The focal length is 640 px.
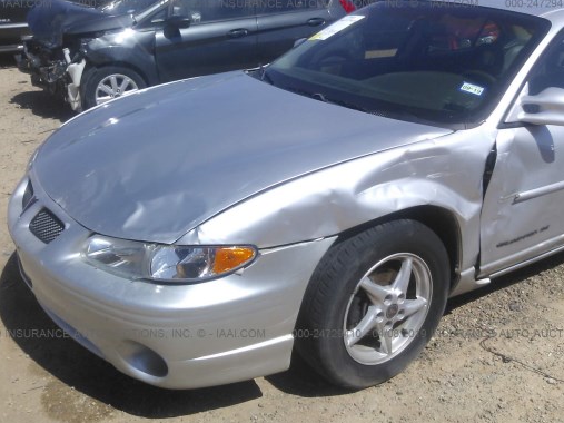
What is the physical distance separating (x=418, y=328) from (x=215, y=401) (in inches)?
38.1

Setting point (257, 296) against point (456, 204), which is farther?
point (456, 204)

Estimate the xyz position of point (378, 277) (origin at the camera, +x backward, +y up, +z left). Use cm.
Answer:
(-275, -28, -42)

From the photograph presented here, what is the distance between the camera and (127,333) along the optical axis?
2.30 meters

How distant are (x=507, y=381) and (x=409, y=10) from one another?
6.89 feet

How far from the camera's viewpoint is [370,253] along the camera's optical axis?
100 inches

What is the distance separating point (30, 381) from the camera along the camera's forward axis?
279 centimetres

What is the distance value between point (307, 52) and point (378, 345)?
184 cm

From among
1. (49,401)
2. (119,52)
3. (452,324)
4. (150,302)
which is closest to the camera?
(150,302)

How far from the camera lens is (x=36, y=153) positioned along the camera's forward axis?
329cm

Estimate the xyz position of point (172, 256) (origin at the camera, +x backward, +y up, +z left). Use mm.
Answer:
(-2270, -159, 386)

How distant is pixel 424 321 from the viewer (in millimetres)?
2939

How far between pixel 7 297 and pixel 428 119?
2.34 meters

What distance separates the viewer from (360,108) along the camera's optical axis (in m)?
3.07

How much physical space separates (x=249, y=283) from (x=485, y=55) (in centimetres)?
179

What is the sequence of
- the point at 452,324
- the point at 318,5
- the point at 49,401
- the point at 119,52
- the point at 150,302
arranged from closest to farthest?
the point at 150,302
the point at 49,401
the point at 452,324
the point at 119,52
the point at 318,5

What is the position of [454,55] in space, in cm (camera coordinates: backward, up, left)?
(-329, 81, -89)

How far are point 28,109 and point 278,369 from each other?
19.1 ft

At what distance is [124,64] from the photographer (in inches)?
261

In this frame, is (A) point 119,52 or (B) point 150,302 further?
(A) point 119,52

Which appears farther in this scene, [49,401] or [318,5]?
[318,5]

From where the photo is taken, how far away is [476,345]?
10.5 ft

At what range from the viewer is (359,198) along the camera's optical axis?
8.17ft
